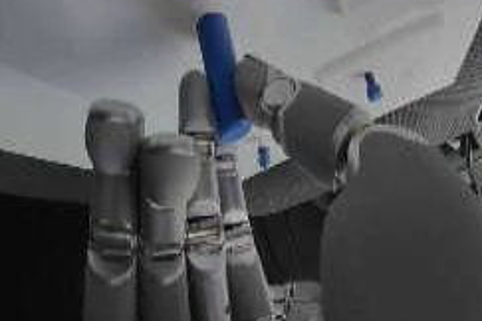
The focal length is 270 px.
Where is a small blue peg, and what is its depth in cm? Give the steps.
Pixel: (221, 76)
Edges: (207, 12), (236, 140)
Size in pixels = √((236 - 207)² + (140 - 12)²) = 131 px
Physical size ≈ 5.6 cm
Distance from the camera = focal length × physical size / size in pixels = 270 × 5.6 / 131 = 11.5 cm
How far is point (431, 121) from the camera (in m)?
0.442
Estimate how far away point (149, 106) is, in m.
0.177
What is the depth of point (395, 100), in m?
0.298
